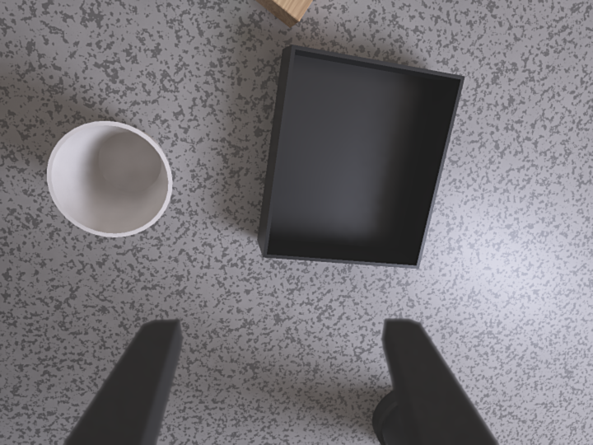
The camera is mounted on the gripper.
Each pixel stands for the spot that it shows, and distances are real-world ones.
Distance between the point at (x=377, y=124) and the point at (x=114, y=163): 0.250 m
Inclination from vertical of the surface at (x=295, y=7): 90°
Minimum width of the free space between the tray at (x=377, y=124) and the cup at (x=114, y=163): 0.086 m
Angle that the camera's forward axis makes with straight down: 20°
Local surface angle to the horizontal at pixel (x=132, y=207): 81°
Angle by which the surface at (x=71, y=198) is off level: 81°
